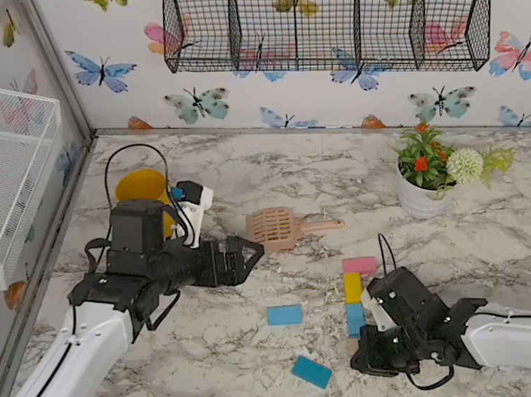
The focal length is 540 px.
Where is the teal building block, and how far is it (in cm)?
(320, 376), 88.0 cm
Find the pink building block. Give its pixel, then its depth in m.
(351, 266), 1.023 m
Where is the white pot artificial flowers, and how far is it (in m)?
(429, 171), 0.970 m
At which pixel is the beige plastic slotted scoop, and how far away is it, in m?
(274, 228), 1.047 m
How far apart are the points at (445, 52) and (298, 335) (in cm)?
64.6
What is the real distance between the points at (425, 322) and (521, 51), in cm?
67.7
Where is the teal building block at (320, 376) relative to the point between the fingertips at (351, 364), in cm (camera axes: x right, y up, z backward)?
-5.1, -2.0, -0.4
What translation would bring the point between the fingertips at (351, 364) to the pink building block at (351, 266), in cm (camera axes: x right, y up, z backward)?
1.0, 13.7, -14.7
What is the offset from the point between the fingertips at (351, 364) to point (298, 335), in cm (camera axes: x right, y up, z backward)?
-8.8, 3.3, -5.2
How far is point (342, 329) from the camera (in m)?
0.93
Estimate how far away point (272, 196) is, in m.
1.12
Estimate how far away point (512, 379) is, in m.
0.88
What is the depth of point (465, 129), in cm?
125.2
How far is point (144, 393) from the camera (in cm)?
86.5
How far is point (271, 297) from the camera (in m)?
0.97
